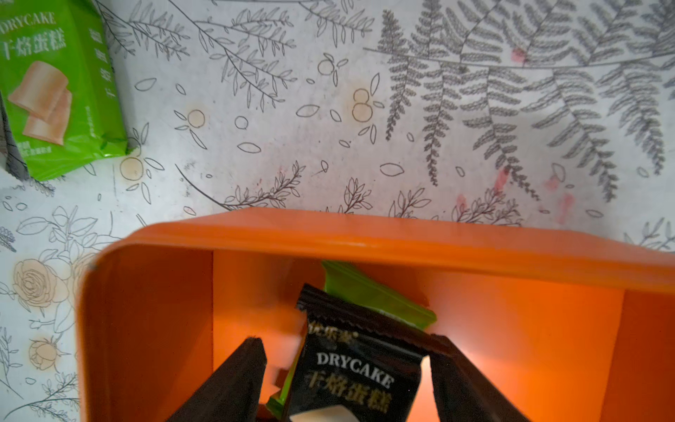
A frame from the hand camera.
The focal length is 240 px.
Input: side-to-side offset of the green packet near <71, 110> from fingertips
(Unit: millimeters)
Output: left 119
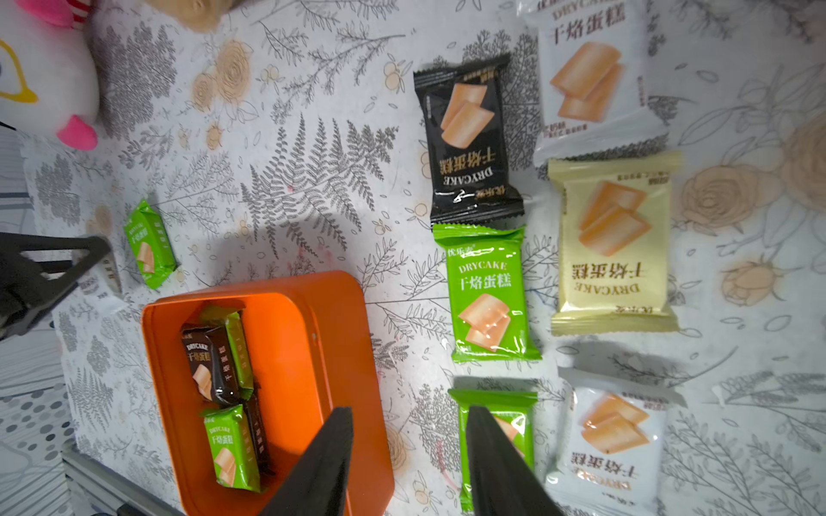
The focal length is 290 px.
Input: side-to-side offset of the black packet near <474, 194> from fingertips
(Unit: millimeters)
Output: right 35
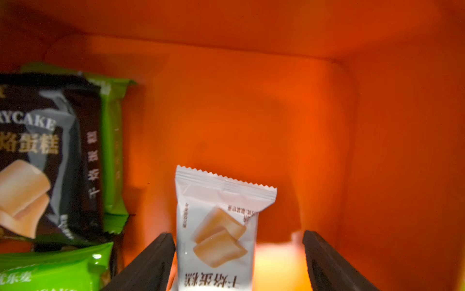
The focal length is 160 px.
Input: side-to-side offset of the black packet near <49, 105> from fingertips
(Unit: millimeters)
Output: left 72
